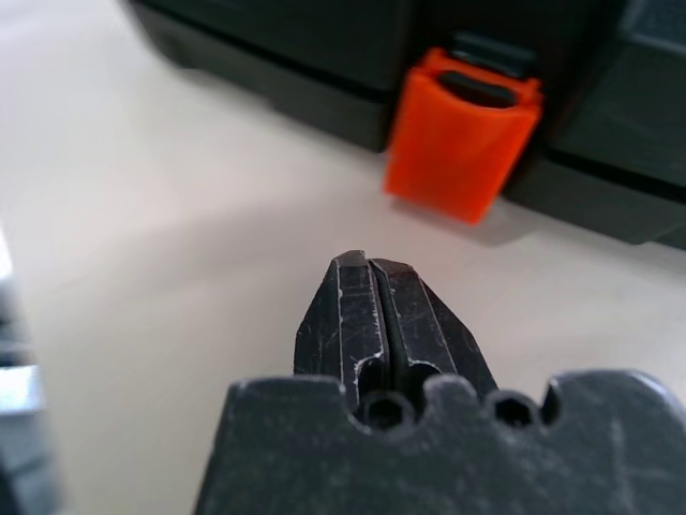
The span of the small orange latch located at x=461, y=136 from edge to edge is 1 inch.
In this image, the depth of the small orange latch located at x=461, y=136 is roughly 4 inches.
